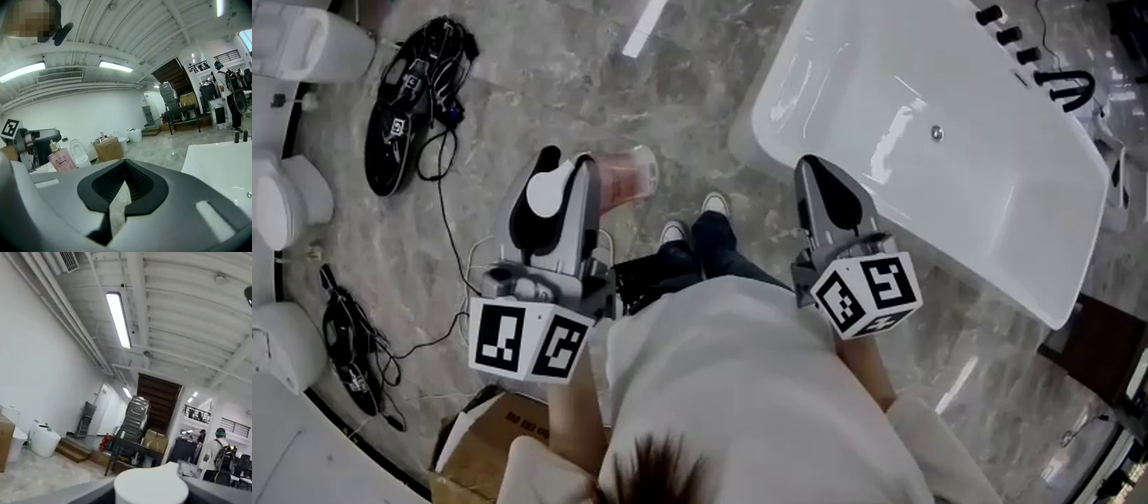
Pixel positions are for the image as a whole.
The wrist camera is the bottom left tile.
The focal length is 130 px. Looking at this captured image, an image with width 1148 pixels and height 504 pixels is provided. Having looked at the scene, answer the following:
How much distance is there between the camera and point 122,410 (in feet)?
18.638

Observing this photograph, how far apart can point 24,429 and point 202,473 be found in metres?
3.554

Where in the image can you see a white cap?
[151,496]

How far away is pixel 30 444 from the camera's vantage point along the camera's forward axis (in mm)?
2146

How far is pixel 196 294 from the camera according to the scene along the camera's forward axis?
1535 mm

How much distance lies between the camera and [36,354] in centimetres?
228.2

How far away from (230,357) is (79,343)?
125.76 inches

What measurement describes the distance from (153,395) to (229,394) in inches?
86.06

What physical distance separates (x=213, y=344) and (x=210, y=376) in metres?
1.095

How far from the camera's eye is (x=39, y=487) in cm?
115.8

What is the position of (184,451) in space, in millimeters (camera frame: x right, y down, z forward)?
(1390, 1722, 2696)

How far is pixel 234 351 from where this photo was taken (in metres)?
1.933

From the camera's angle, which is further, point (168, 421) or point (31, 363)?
point (168, 421)

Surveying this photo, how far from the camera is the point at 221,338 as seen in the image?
1.868 meters

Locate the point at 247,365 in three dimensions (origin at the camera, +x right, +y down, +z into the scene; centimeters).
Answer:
(220.3, -36.7, 196.4)

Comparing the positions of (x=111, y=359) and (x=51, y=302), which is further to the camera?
(x=111, y=359)

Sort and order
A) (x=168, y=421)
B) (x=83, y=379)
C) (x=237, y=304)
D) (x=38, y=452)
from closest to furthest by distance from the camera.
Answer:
(x=237, y=304)
(x=38, y=452)
(x=83, y=379)
(x=168, y=421)

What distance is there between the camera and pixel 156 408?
4.303m
